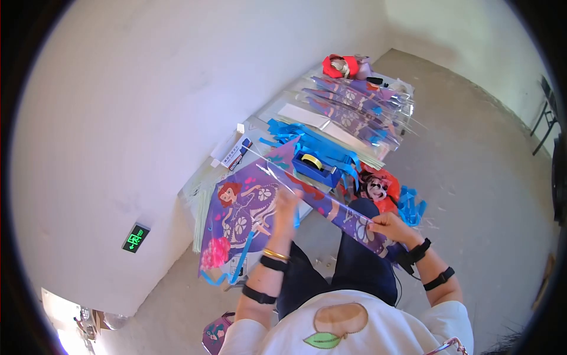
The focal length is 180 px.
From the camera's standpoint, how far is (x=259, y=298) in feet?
1.145

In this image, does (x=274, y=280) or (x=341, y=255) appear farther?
(x=341, y=255)

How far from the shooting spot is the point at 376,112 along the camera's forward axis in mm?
807

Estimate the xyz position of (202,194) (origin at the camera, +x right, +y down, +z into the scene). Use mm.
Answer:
(-541, 95, 1035)

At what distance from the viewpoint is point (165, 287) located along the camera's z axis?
1.434 meters

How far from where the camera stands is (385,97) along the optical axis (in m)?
0.818

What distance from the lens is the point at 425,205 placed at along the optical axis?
985 mm

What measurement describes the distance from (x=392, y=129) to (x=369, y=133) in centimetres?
12.9

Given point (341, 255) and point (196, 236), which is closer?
point (341, 255)

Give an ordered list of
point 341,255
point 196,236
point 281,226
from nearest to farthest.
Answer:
point 281,226 → point 341,255 → point 196,236

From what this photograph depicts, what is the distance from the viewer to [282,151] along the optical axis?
93.9 centimetres

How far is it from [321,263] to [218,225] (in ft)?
2.237

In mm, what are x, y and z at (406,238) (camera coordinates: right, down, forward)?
(290, 146, 365)

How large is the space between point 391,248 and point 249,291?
387mm

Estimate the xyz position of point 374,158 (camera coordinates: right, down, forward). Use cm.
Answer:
(38.0, -9.6, 74.8)

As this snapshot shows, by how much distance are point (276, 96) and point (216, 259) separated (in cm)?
113.7

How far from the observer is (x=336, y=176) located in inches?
28.34

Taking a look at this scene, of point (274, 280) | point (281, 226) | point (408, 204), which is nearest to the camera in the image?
point (274, 280)

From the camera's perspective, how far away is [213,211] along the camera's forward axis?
93.9cm

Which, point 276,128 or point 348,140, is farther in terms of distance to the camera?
point 276,128

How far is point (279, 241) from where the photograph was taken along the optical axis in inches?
16.63

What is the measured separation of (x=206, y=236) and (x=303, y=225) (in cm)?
59.3

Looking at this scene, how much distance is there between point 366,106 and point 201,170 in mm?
1120
